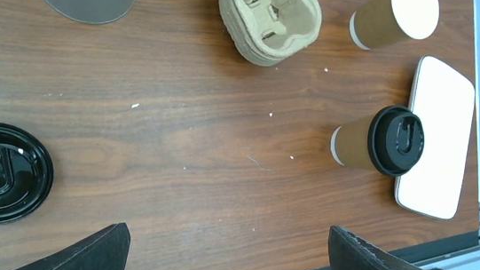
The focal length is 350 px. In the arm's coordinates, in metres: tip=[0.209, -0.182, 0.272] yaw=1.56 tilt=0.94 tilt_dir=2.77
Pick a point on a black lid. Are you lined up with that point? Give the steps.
Black lid: pixel (4, 167)
Where the gripper would land, going straight down: (133, 202)
Gap right in the image ≈ -0.117 m
Gap up in the image ≈ 0.035 m
Image right, in the arm's axes = (cos(yaw), sin(yaw)) = (cos(1.56), sin(1.56)) = (0.011, 1.000)
Image up, in the arm's axes = (-sin(yaw), cos(yaw)) = (-1.000, 0.011)
Move = gap right * image right + gap up * image up = -0.117 * (0.011, 1.000) + 0.035 * (-1.000, 0.011) = (-0.036, -0.117) m
New position = tip + move = (0.209, -0.182) + (-0.036, -0.117) = (0.173, -0.299) m
Distance to move = sqrt((-0.036)^2 + (-0.117)^2) = 0.122 m
Lined up (within 0.02 m)? 0.122 >= 0.02, so no
